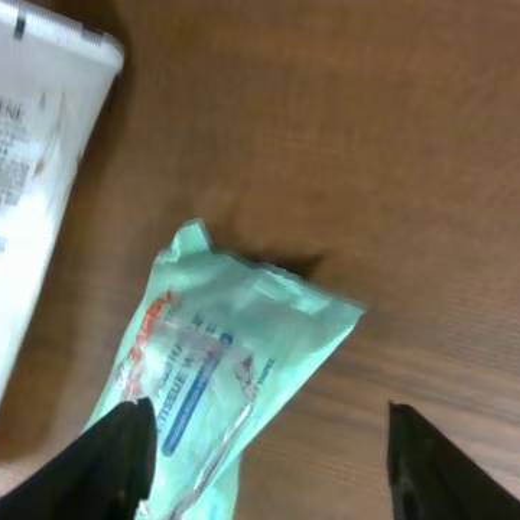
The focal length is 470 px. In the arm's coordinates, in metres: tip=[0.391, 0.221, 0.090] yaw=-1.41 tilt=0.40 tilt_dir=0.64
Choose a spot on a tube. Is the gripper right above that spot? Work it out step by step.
Tube: pixel (10, 71)
Where the gripper would land: (293, 354)
Gap right in the image ≈ -0.109 m
Gap up in the image ≈ 0.098 m
Image right, in the arm's axes = (cos(yaw), sin(yaw)) = (cos(-1.41), sin(-1.41)) = (0.160, -0.987)
Image up, in the arm's axes = (-sin(yaw), cos(yaw)) = (0.987, 0.160)
Move = gap right · image right + gap up · image up = -0.109 · (0.160, -0.987) + 0.098 · (0.987, 0.160) = (0.079, 0.123) m
Target = tip + move = (0.391, 0.221) + (0.079, 0.123) = (0.470, 0.344) m
Length of the move = √(0.079² + 0.123²) = 0.146 m
Lined up (within 0.02 m)? 0.146 ≥ 0.02, so no
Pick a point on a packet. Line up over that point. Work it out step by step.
Packet: pixel (236, 331)
Where the gripper would land: (293, 354)
Gap right in the image ≈ -0.020 m
Gap up in the image ≈ 0.004 m
Image right, in the arm's axes = (cos(yaw), sin(yaw)) = (cos(-1.41), sin(-1.41)) = (0.160, -0.987)
Image up, in the arm's axes = (-sin(yaw), cos(yaw)) = (0.987, 0.160)
Move = gap right · image right + gap up · image up = -0.020 · (0.160, -0.987) + 0.004 · (0.987, 0.160) = (0.001, 0.020) m
Target = tip + move = (0.391, 0.221) + (0.001, 0.020) = (0.392, 0.241) m
Length of the move = √(0.001² + 0.020²) = 0.02002 m
Lined up before the move (within 0.02 m)? 0.02002 ≥ 0.02, so no
